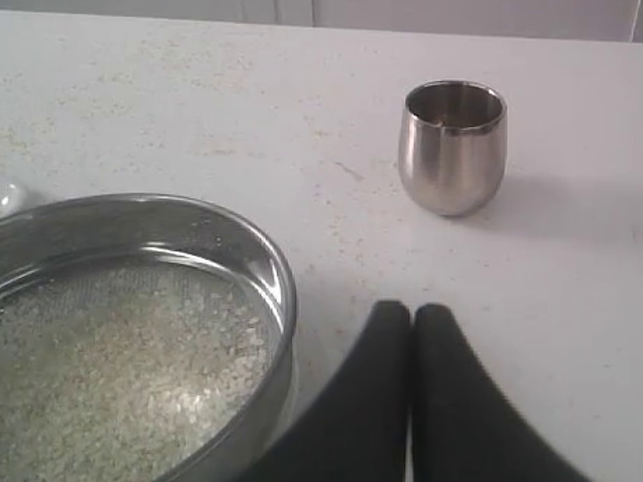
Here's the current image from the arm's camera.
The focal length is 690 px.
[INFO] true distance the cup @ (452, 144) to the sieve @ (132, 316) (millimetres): 213
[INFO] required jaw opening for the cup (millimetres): 71
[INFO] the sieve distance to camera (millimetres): 390
